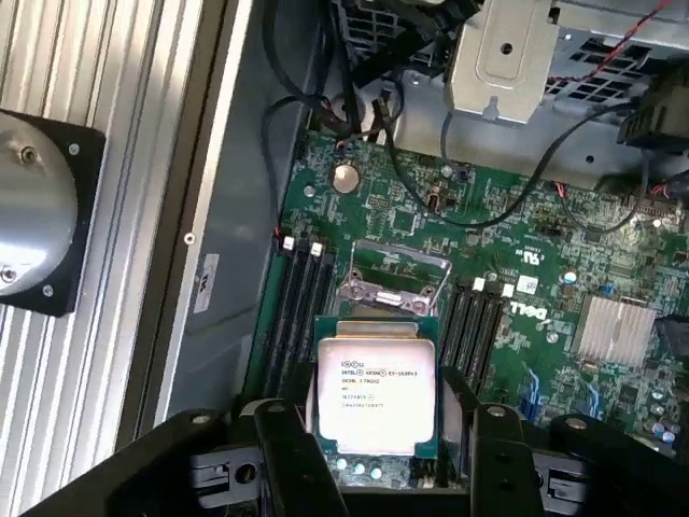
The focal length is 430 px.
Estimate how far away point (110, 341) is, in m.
0.361
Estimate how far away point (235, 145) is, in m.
0.207
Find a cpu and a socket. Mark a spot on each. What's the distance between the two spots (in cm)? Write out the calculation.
Cpu: at (376, 394), depth ≈ 14.3 cm
Socket: at (390, 298), depth ≈ 30.6 cm
Gap in the image plane ≈ 2.9 cm
Depth gap = 30.6 − 14.3 = 16.3 cm
Straight-line distance = √(gap in the image plane² + depth gap²) = √(2.9² + 16.3²) = 16.6 cm
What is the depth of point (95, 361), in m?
0.363
